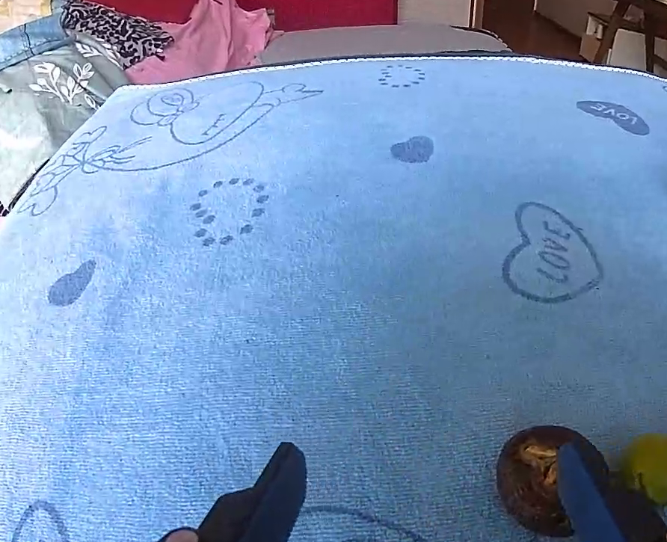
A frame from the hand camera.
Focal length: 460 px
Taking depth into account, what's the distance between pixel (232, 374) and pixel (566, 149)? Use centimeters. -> approximately 28.1 centimeters
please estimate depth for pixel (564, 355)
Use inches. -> approximately 7.2 inches
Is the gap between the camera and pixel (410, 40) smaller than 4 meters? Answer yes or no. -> yes
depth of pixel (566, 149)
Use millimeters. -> approximately 308 millimeters
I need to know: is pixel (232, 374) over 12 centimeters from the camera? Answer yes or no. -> yes
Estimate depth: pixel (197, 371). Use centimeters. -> approximately 19.3 centimeters
